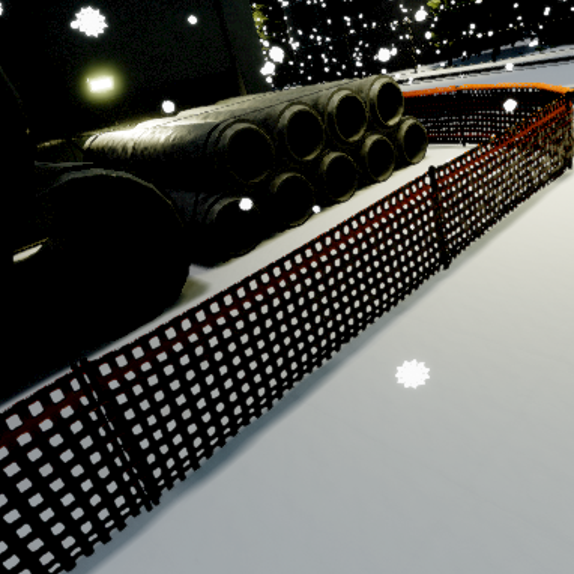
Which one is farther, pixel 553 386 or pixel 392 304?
pixel 392 304

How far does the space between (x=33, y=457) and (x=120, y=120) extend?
9.32 m

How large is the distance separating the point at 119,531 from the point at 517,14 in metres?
29.4

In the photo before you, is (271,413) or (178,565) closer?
(178,565)

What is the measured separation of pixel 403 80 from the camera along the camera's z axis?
80.1 feet

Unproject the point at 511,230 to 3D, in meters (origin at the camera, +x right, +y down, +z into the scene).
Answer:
(2.61, -0.66, 5.21)

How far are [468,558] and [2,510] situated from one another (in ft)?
7.51

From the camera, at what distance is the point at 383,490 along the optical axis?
281 cm

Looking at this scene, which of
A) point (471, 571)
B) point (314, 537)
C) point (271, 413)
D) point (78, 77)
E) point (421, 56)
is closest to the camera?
point (471, 571)

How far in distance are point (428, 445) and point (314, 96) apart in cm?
666

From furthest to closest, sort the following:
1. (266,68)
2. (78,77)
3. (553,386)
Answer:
(78,77) > (266,68) > (553,386)

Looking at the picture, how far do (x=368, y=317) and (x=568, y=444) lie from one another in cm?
208

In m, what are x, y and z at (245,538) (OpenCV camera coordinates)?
(-0.20, 1.37, 2.85)

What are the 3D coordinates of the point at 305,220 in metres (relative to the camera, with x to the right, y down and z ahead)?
(0.35, -1.12, 7.81)

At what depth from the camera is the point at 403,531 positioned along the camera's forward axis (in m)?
2.56

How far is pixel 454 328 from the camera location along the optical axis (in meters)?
3.92

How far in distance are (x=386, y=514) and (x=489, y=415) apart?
36.2 inches

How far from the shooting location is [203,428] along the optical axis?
3340 millimetres

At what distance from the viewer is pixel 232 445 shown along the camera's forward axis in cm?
351

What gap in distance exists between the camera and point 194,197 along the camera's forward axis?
7.28 m

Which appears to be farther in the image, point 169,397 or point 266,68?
point 266,68

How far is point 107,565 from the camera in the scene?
2.99 meters

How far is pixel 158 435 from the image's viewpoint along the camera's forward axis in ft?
12.8
